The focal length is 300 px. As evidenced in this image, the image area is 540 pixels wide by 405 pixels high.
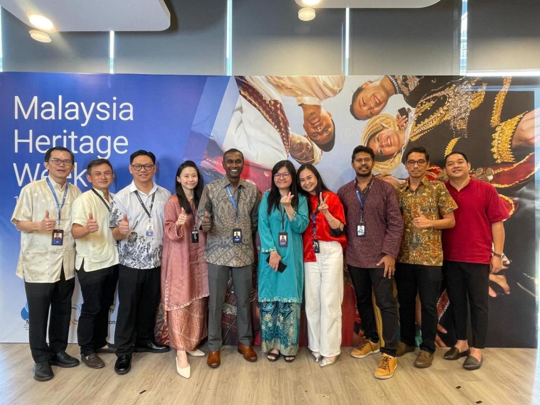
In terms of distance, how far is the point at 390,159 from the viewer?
3.17 metres

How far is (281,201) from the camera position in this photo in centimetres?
262

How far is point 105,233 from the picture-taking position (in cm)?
274

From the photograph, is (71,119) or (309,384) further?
(71,119)

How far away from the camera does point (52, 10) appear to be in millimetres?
2979

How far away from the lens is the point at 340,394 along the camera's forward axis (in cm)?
232

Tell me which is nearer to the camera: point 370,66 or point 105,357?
point 105,357

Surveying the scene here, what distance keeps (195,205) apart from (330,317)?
1607 mm

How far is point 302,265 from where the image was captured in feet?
9.02

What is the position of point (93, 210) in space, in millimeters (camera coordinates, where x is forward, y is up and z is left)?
(2688, -74, 1577)

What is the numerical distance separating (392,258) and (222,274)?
4.95 ft

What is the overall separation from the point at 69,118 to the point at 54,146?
336mm

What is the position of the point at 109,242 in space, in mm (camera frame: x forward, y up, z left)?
(2746, -367, 1467)

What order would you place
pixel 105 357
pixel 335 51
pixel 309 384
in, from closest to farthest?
pixel 309 384 → pixel 105 357 → pixel 335 51

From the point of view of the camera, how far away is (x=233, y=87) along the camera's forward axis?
3170 millimetres

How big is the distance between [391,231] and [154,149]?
2.48m

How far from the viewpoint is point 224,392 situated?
2346 mm

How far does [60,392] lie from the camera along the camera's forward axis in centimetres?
234

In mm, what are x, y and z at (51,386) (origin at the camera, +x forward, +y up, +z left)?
(2422, -1482, 1754)

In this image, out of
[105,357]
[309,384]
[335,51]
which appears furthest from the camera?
[335,51]

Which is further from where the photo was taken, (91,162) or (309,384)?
(91,162)

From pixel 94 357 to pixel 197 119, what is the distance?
2.47m

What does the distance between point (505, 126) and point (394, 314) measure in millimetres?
2296
